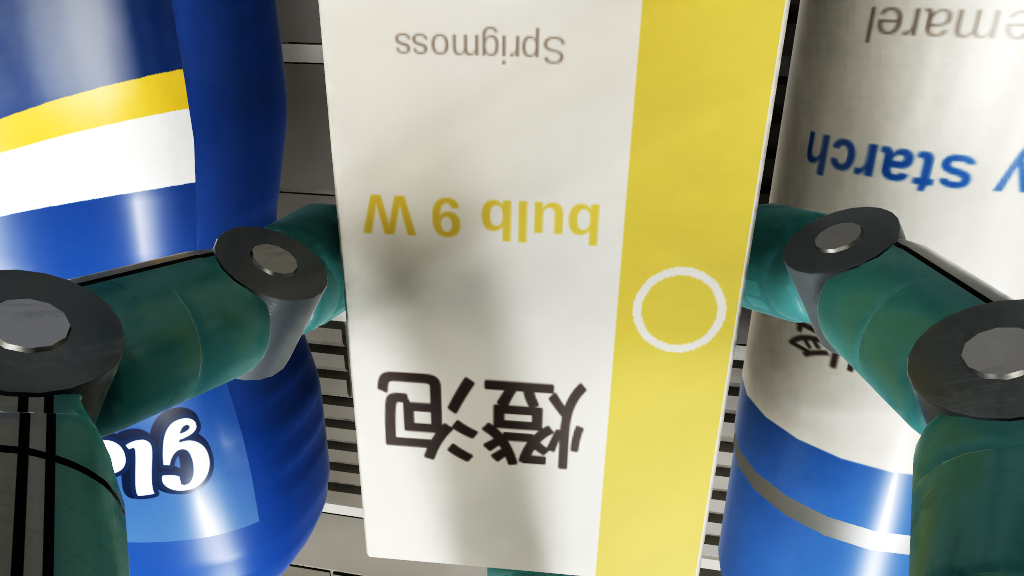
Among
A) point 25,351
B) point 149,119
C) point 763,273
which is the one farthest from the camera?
point 149,119

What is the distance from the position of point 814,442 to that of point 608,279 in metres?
0.086

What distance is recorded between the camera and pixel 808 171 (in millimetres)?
148

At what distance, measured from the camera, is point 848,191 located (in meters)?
0.140

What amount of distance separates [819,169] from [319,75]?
0.176 metres

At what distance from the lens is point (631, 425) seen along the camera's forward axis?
115mm

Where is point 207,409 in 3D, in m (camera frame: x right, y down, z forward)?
(-0.068, 0.027, 0.159)

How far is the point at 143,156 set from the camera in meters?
0.134

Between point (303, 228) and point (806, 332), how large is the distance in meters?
0.109

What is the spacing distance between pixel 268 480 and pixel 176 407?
0.030m

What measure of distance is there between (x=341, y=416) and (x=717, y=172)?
24.3cm

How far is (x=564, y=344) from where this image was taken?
4.36 inches

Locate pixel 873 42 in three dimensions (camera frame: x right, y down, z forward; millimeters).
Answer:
(66, -45, 130)

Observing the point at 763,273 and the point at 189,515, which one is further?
the point at 189,515

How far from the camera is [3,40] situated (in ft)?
0.403

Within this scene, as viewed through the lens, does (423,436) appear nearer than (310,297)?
No

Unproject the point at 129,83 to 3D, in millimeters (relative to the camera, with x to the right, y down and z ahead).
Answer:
(-69, -37, 128)

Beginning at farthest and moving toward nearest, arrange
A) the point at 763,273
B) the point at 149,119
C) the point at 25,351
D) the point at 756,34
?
the point at 149,119, the point at 763,273, the point at 756,34, the point at 25,351

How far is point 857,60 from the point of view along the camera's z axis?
13.4 cm

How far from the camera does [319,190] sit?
0.270 m

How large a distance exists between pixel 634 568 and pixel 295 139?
20.0 centimetres

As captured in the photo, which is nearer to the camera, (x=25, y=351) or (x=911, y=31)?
(x=25, y=351)

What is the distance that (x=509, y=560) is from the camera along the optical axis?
13.0 cm
